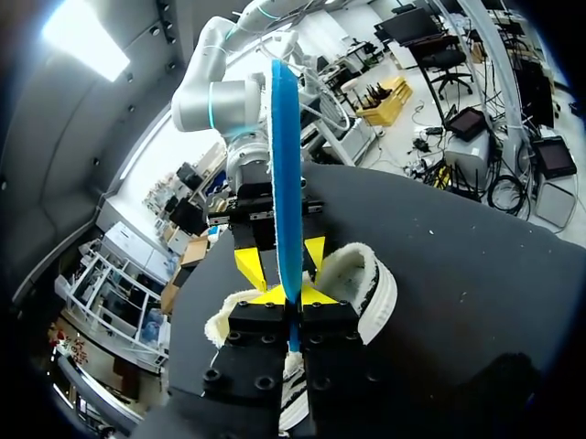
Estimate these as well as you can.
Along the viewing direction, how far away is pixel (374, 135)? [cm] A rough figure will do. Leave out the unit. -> 168
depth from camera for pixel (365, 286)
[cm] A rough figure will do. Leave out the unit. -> 13
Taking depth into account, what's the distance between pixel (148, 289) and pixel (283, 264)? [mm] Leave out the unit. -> 3969
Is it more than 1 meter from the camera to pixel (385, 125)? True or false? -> true
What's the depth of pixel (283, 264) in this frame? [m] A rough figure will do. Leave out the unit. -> 0.08
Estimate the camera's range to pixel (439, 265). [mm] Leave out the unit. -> 136
